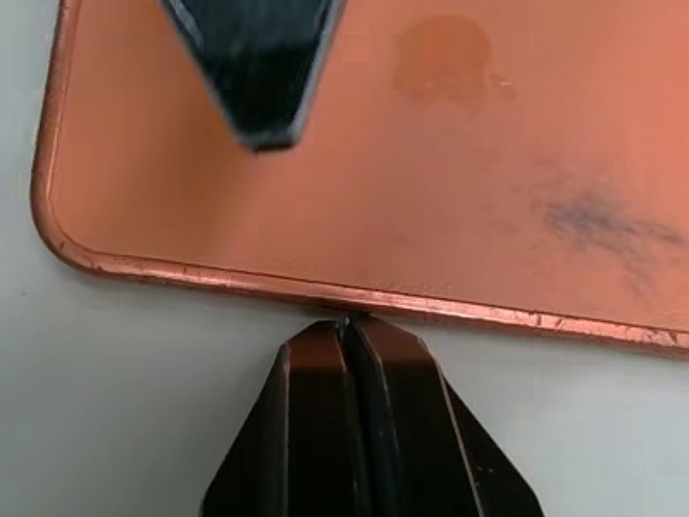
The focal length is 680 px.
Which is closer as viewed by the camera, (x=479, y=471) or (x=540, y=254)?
(x=479, y=471)

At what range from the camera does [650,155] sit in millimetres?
102

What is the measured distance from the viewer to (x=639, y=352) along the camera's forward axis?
10.7 centimetres

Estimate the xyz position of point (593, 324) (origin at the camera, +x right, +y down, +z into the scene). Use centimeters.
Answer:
(3.7, 1.0, 10.3)

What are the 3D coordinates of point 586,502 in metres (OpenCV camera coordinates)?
(0.035, 0.036, 0.100)

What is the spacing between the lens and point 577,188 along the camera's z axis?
101 millimetres

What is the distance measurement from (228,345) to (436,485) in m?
0.044

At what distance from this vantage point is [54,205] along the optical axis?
95 millimetres

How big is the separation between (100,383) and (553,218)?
2.76 inches

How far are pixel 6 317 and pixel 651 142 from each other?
0.098m

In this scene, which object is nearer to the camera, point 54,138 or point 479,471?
point 479,471

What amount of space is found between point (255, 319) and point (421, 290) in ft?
0.078

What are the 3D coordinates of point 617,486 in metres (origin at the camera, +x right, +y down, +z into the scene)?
(0.040, 0.034, 0.101)

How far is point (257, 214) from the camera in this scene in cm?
9.4

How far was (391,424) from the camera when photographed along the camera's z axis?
0.068 metres

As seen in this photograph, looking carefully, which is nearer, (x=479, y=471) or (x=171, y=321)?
(x=479, y=471)

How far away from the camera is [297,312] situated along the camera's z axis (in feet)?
0.315

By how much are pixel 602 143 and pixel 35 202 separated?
8.3 centimetres

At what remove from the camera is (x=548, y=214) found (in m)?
0.100

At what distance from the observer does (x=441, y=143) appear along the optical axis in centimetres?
10.0
